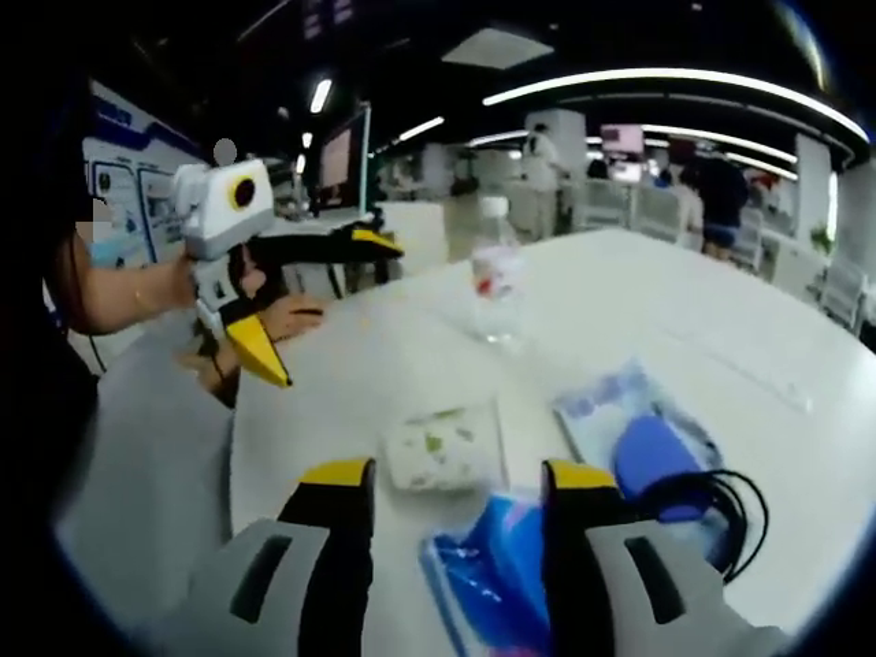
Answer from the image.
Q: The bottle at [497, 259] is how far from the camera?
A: 0.307 m
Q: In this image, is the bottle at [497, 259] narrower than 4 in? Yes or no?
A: yes
